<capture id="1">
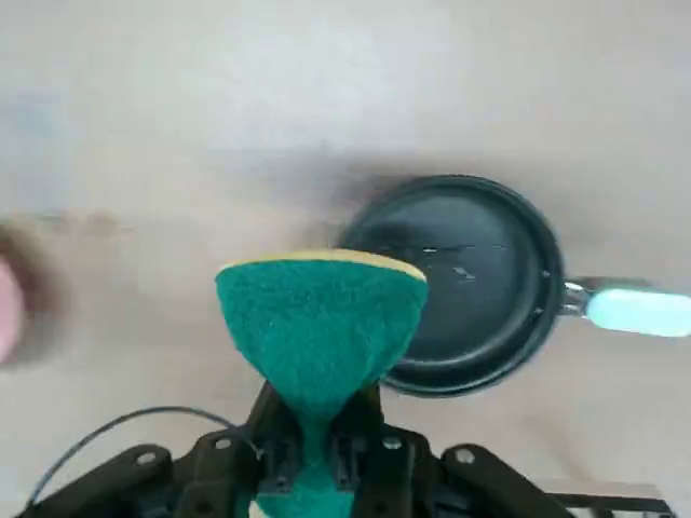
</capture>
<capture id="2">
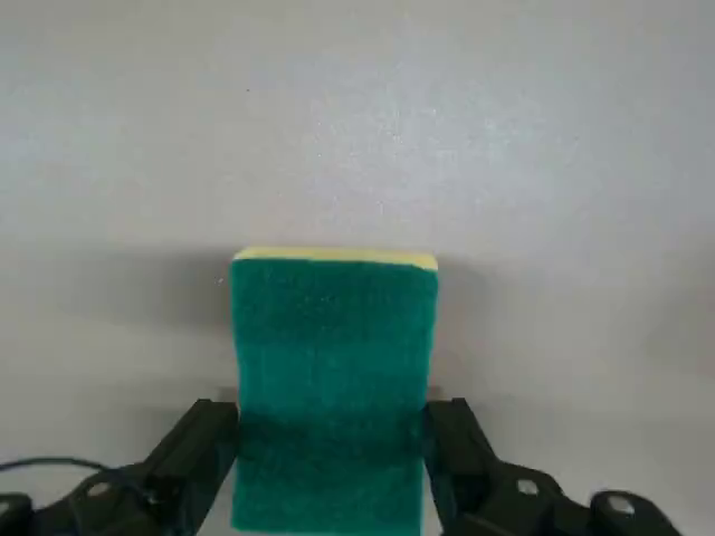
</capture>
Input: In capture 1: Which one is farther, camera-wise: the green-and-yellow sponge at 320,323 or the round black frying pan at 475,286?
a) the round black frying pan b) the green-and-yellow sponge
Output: a
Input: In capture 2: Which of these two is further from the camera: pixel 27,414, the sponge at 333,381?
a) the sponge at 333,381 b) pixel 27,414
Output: b
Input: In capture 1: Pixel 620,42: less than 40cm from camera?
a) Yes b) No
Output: a
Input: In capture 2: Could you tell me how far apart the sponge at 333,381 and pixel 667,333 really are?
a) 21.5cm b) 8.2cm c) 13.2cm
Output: c
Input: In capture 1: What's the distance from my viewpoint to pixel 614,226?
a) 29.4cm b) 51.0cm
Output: a
